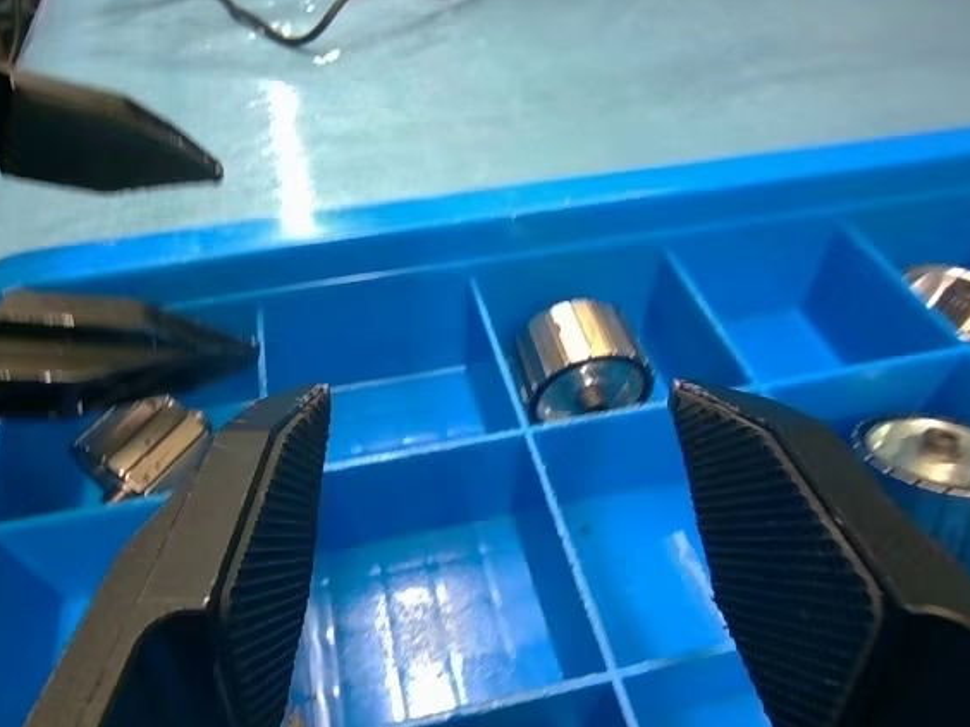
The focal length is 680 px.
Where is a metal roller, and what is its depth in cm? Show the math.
Location: (583, 363)
Opposite edges: (520, 367), (638, 346)
Span in pixels = sqrt((638 - 520)^2 + (367 - 346)^2) = 120 px
Physical span: about 3.0 cm
Distance from the camera = focal length * physical span / span in pixels = 680 * 3.0 / 120 = 17.0 cm
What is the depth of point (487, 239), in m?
0.173
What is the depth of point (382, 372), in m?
0.198
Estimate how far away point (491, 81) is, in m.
0.357
